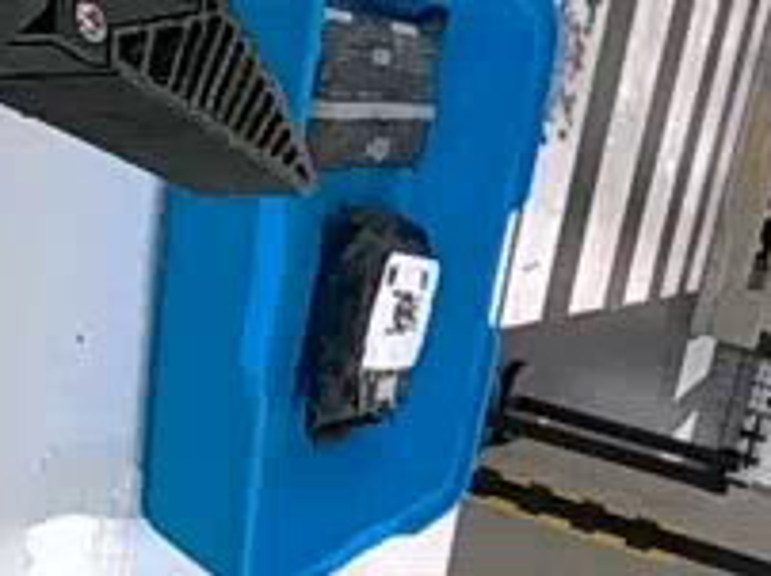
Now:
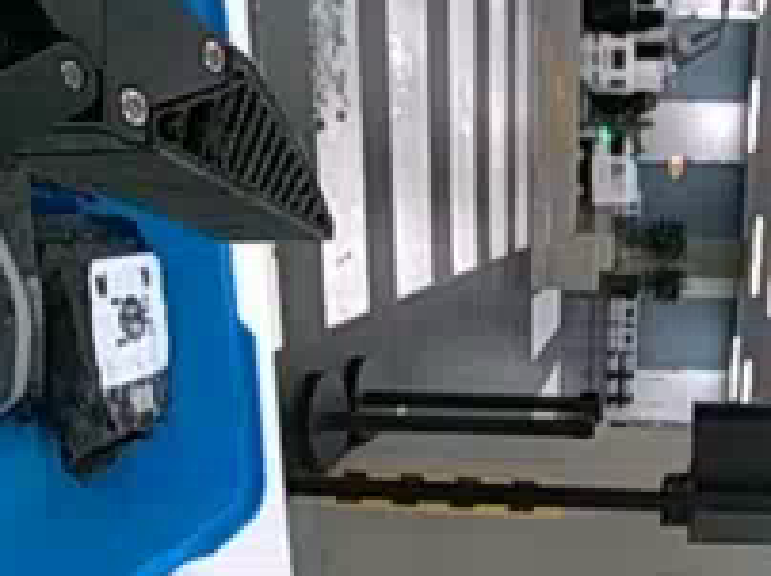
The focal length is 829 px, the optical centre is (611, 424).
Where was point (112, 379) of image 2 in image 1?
[371, 362]
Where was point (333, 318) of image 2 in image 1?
[506, 320]
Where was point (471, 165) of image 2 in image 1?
[665, 203]
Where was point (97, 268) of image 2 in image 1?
[393, 260]
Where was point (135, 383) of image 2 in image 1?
[386, 371]
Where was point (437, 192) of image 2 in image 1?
[628, 222]
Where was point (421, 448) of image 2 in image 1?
[556, 462]
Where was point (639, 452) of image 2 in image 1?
[765, 520]
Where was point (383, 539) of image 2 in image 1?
[499, 541]
